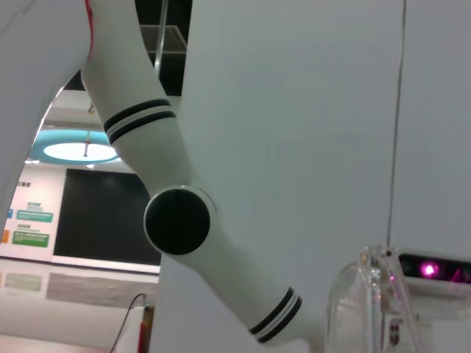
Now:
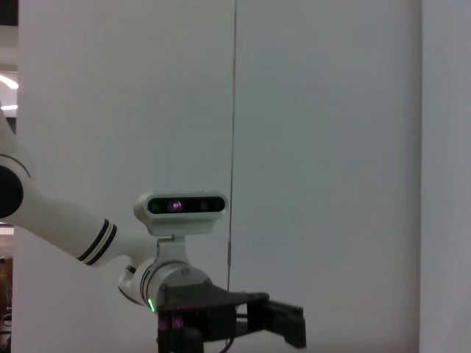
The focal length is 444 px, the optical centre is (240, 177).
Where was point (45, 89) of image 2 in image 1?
[199, 141]
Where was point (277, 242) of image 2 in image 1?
[447, 328]
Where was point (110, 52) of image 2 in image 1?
[263, 105]
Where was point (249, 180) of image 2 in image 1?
[412, 247]
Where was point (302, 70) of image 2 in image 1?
out of view
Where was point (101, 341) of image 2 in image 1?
out of view
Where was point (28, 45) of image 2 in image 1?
[187, 100]
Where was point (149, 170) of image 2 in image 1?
[295, 228]
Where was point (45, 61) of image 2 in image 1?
[201, 114]
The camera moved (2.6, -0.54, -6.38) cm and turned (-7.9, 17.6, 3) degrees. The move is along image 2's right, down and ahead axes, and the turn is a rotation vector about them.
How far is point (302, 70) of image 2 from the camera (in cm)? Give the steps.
Match in image 1: out of view, so can't triangulate
Depth by eye ~ 78.4 cm
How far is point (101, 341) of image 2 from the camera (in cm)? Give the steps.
Match in image 1: out of view, so can't triangulate
Depth by eye ~ 76.2 cm
